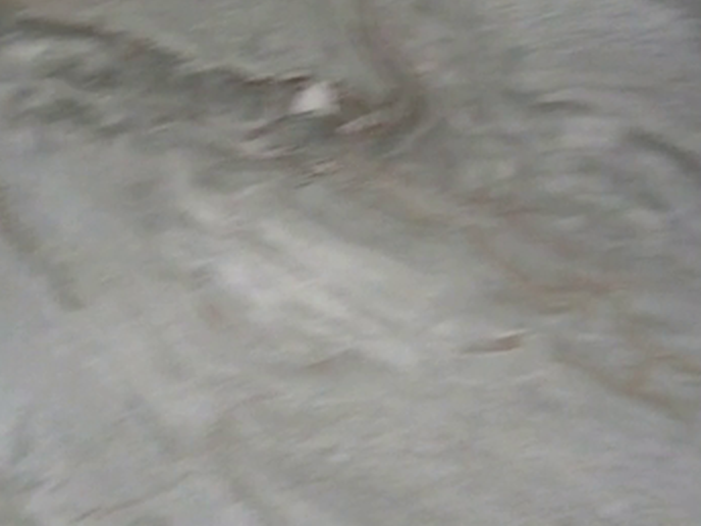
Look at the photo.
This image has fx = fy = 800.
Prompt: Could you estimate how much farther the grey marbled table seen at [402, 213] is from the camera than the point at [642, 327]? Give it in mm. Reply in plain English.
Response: Roughly 55mm farther from the camera.

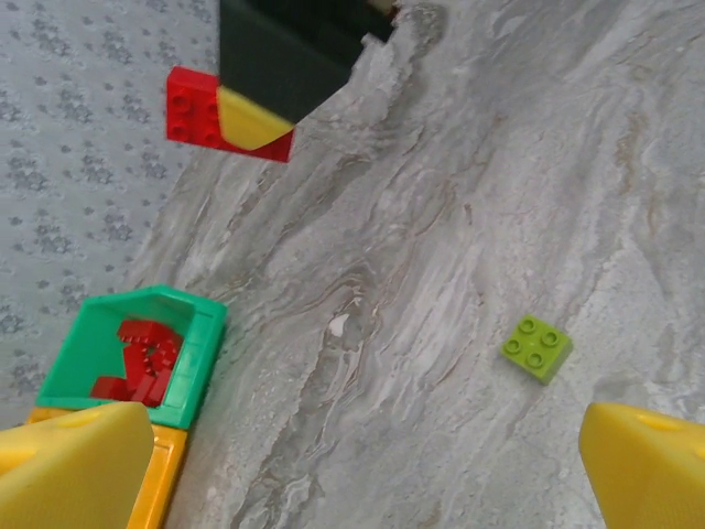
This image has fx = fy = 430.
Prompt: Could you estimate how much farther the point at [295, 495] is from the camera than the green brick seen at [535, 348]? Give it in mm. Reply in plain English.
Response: Roughly 57mm farther from the camera.

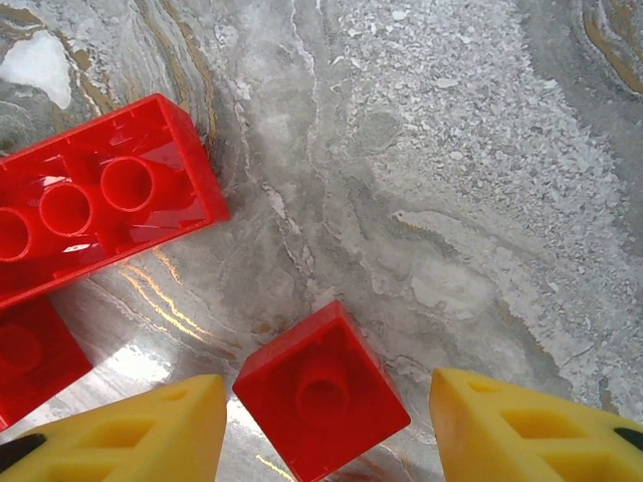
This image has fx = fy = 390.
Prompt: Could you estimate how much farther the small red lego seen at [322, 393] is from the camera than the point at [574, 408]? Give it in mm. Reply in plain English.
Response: Roughly 21mm farther from the camera.

